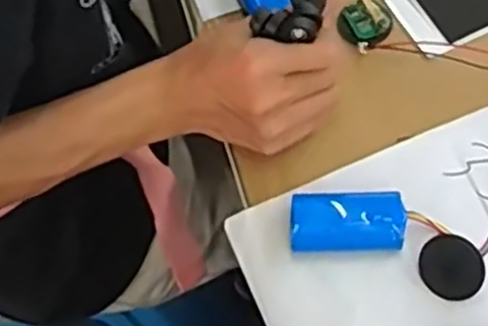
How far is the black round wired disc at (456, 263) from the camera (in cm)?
43.9
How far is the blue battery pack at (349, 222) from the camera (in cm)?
45.2
